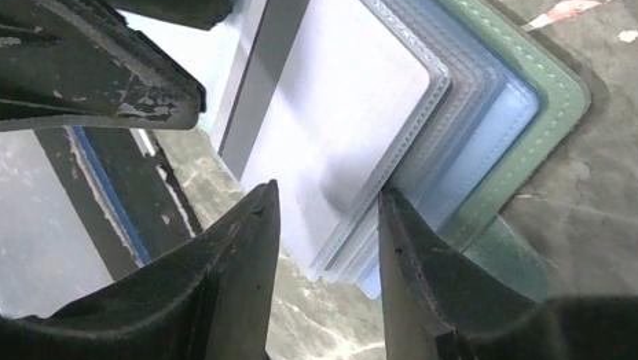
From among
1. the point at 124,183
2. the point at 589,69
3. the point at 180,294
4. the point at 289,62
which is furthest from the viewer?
the point at 124,183

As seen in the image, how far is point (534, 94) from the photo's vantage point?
0.393 feet

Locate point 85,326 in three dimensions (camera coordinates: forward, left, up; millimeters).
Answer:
(66, 25, -15)

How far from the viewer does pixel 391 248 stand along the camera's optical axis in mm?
107

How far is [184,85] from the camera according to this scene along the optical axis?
0.448ft

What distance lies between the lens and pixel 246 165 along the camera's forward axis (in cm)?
18.5

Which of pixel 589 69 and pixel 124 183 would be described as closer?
pixel 589 69

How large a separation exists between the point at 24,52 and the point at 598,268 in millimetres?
135

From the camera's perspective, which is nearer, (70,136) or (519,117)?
(519,117)

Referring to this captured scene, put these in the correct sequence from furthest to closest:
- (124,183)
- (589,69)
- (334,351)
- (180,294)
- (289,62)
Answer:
(124,183) > (334,351) > (289,62) > (589,69) > (180,294)

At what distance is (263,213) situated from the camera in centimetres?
12.2

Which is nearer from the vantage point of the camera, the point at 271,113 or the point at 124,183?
the point at 271,113

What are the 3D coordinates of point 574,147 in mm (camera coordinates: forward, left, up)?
(125, -55, 7)

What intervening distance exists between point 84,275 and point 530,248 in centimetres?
32.8

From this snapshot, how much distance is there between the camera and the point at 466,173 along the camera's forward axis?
0.137 metres

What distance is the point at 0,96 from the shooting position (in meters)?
0.136

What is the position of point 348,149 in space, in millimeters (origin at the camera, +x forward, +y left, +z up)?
(148, -7, 8)

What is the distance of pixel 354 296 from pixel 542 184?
91 millimetres

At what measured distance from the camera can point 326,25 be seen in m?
0.138

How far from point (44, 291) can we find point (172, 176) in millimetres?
302

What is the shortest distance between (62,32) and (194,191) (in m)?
0.135

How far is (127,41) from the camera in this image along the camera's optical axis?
0.415 ft
